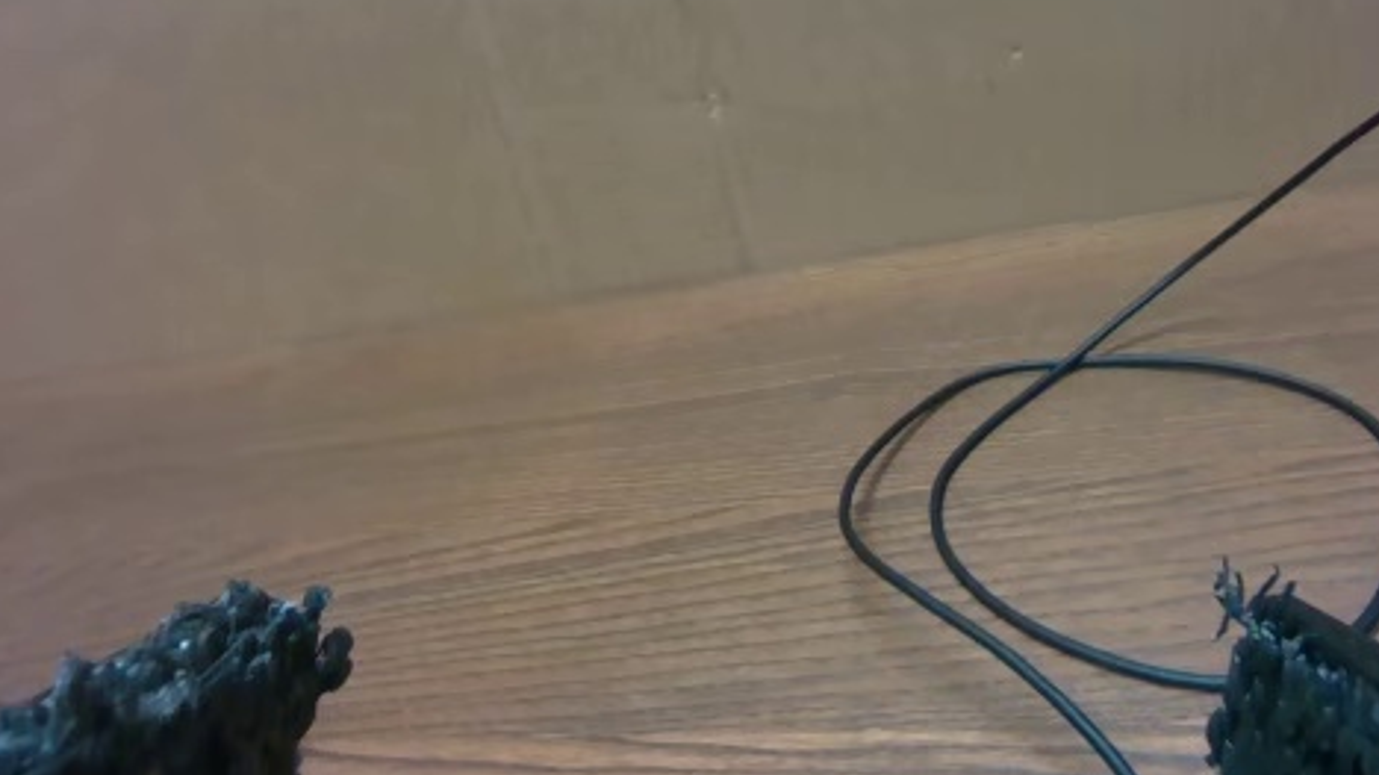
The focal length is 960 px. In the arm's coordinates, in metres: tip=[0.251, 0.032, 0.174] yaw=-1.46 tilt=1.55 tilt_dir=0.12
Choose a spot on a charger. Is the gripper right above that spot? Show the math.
Charger: pixel (1068, 363)
Where the gripper would land: below the image
Gap right in the image ≈ 0.096 m
Gap up in the image ≈ 0.329 m
Image right, in the arm's axes = (cos(yaw), sin(yaw)) = (cos(-1.46), sin(-1.46)) = (0.111, -0.994)
Image up, in the arm's axes = (-sin(yaw), cos(yaw)) = (0.994, 0.111)
Move = gap right × image right + gap up × image up = 0.096 × (0.111, -0.994) + 0.329 × (0.994, 0.111) = (0.338, -0.059) m
Goal = tip + move = (0.251, 0.032) + (0.338, -0.059) = (0.589, -0.027) m
Distance to move = √(0.338² + (-0.059)²) = 0.343 m
Lined up (within 0.02 m)? 0.343 ≥ 0.02, so no
